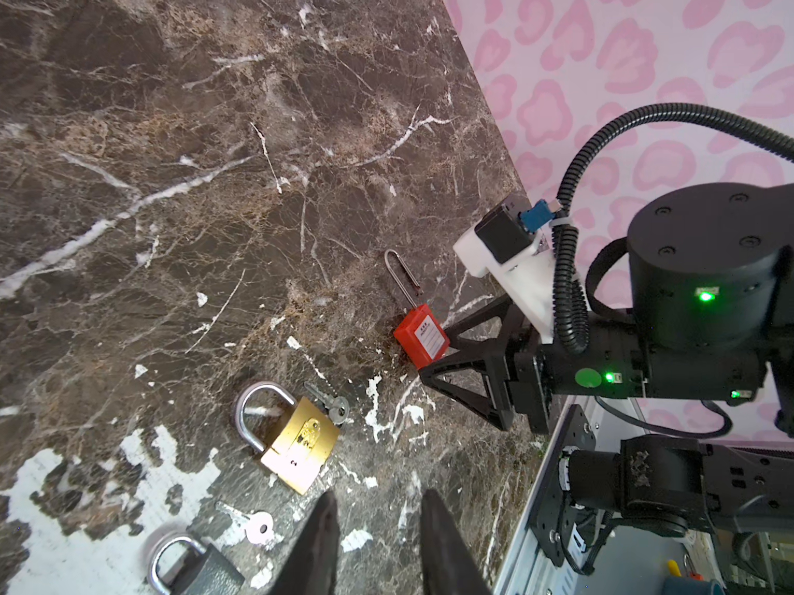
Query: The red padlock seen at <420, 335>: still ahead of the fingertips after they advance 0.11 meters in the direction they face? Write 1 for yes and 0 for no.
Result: 1
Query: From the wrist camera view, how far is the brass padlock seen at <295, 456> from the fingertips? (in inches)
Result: About 5.9 inches straight-line.
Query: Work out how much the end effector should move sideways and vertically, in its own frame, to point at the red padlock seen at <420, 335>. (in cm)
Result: Aligning the claw with the red padlock seen at <420, 335> in the gripper frame takes 4.2 centimeters to the right and 7.3 centimeters down.
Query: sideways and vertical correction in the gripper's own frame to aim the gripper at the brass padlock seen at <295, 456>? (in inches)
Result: You'd move 2.0 inches to the left and 3.7 inches down.
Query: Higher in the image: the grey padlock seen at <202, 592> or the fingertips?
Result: In the image, the fingertips appear higher than the grey padlock seen at <202, 592>.
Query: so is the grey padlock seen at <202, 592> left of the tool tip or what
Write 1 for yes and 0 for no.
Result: 1
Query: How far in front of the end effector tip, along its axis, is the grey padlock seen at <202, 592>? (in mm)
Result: 44 millimeters forward.
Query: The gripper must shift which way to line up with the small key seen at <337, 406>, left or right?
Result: Left for the small key seen at <337, 406>.
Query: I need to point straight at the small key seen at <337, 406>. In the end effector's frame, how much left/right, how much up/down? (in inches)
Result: To center the small key seen at <337, 406> on the tool axis, the gripper moves 1.1 inches to the left and 3.8 inches down.
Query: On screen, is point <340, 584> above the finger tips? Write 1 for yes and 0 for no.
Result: 0.
